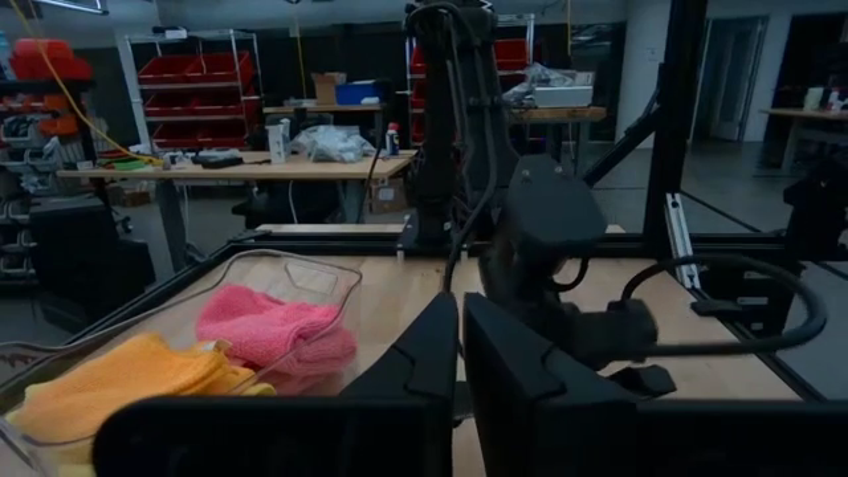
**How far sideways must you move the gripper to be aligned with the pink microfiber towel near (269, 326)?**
5.9 in left

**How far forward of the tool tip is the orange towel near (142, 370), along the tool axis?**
5.7 in

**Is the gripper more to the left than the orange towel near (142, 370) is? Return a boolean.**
False

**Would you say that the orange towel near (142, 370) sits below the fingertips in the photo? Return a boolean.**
True

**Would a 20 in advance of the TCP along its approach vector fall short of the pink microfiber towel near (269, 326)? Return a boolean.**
False

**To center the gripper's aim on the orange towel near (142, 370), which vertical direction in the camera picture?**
Down

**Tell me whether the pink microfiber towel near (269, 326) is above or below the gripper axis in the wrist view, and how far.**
5.6 in down

